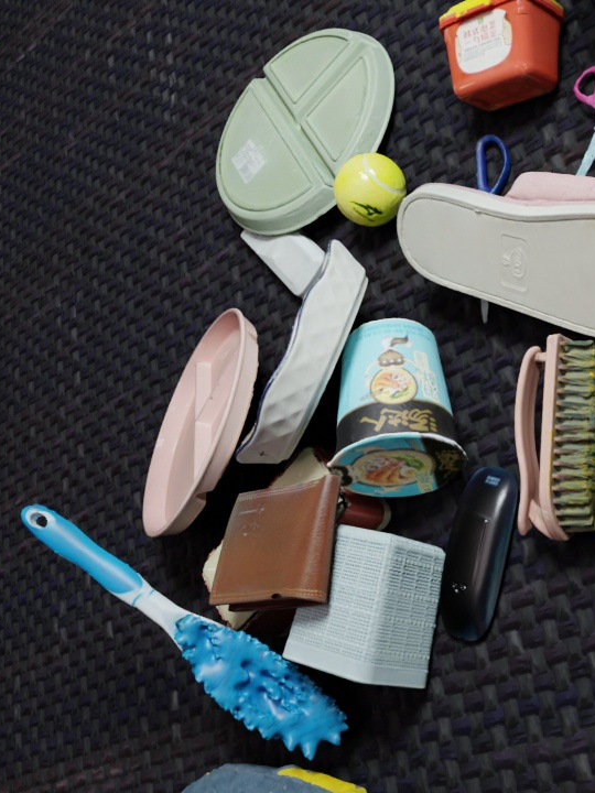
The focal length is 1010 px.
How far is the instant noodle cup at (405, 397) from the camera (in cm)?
82.2
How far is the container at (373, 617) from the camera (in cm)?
79.8
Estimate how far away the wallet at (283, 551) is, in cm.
80.6
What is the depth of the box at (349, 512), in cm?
87.8
